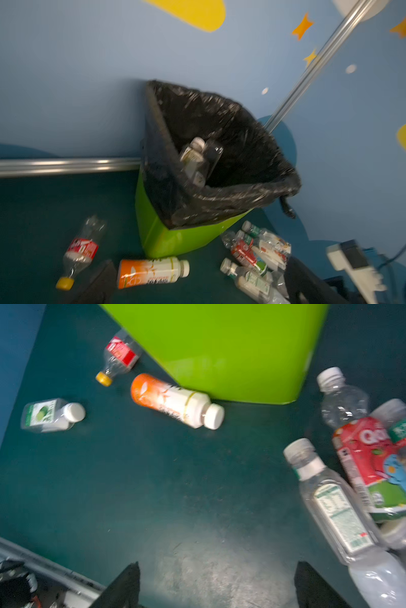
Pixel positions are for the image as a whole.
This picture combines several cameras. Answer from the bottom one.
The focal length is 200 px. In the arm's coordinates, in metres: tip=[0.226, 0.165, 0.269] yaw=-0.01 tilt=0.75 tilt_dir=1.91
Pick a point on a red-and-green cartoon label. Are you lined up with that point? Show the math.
Red-and-green cartoon label: pixel (375, 466)
Where the gripper would land if lowered straight down: (259, 526)
Gap right in the image ~ 0.150 m
Gap up in the image ~ 0.075 m
Image right, in the arm's axes = (cos(yaw), sin(yaw)) = (cos(-0.01), sin(-0.01)) = (1.000, -0.010)
Image up, in the arm's axes = (-sin(yaw), cos(yaw)) = (0.010, 1.000)
Move = gap right * image right + gap up * image up = 0.150 * (1.000, -0.010) + 0.075 * (0.010, 1.000) = (0.151, 0.073) m
Goal = tip + move = (0.226, 0.165) + (0.151, 0.073) = (0.377, 0.238) m
Length of the move = sqrt(0.151**2 + 0.073**2) = 0.168 m
Lined up (within 0.02 m)? 0.168 >= 0.02, so no
